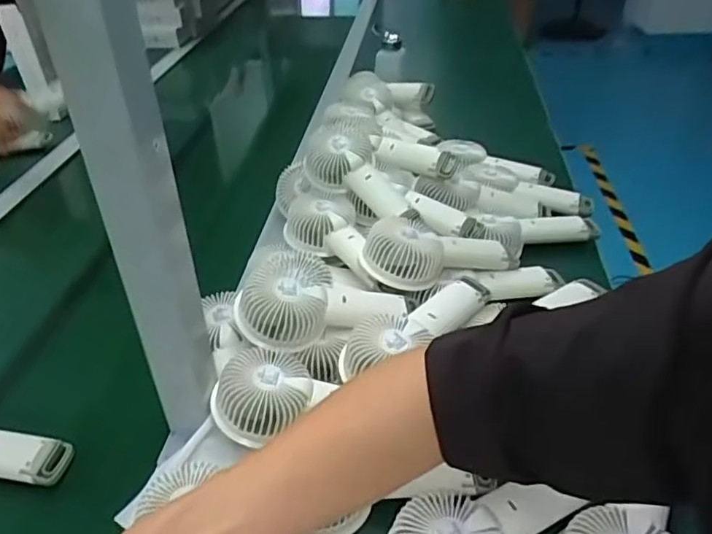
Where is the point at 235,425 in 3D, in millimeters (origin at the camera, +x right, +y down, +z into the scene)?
(-102, 134, 482)

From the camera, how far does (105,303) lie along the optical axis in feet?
1.90

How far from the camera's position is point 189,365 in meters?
0.48

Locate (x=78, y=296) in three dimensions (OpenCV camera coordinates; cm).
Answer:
(-28.4, 3.0, 57.4)

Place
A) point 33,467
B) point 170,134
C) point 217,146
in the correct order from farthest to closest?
point 217,146 > point 170,134 > point 33,467

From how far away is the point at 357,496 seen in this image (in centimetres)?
36.2

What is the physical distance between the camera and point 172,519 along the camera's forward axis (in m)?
0.30

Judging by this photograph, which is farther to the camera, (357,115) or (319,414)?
(357,115)

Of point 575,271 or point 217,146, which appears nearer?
point 575,271

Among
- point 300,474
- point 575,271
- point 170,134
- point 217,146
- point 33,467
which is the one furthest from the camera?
point 217,146

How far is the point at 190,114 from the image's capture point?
5.077 feet

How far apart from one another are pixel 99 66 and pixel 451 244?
40.7cm

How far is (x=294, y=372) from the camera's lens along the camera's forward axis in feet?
1.67

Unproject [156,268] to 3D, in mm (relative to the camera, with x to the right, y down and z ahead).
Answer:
(-145, 1, 411)

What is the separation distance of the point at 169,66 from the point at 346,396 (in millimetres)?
1261

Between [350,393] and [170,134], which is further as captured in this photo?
[170,134]

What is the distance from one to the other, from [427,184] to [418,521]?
16.96 inches

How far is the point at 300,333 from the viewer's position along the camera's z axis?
21.18 inches

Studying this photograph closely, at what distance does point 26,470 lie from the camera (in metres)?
0.47

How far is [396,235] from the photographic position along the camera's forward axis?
61.7 cm

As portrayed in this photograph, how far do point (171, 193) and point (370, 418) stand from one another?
0.670 ft

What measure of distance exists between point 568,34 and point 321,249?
2.25m

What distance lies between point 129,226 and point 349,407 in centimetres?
19.4
